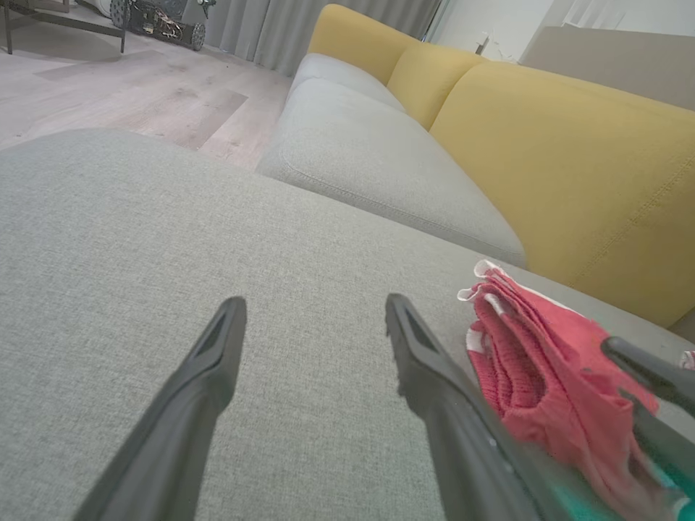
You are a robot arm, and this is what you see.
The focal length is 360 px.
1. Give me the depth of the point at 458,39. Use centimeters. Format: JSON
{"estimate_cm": 250.4}
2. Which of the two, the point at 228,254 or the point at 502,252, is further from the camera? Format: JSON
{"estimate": "point at 502,252"}
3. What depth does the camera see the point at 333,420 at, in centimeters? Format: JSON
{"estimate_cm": 19.4}
